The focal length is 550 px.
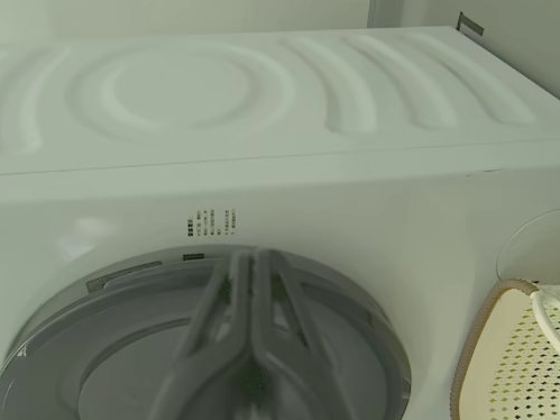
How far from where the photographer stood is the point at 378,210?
1.774ft

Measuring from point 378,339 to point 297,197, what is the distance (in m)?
0.182

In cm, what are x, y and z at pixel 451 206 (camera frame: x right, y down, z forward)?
(16.8, -0.4, 55.5)

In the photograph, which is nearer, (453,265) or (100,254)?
(100,254)

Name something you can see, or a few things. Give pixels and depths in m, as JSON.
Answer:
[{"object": "washing machine", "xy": [216, 97], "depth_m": 0.638}]

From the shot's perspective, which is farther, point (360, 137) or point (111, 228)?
point (360, 137)

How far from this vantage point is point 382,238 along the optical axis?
56.3 cm

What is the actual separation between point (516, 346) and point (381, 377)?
18.3 centimetres

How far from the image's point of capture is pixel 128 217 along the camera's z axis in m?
0.492

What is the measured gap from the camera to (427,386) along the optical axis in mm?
728

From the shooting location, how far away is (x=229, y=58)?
0.733 meters

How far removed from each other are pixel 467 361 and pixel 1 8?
95.4cm

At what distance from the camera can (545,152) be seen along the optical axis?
0.584 meters

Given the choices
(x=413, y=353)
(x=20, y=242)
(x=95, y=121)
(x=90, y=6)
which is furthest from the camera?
(x=90, y=6)

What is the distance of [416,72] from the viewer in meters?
0.738

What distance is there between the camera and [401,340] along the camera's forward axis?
0.663m

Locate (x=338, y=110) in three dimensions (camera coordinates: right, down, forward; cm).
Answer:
(6.5, -11.3, 63.2)

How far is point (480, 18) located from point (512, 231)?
44.5 cm
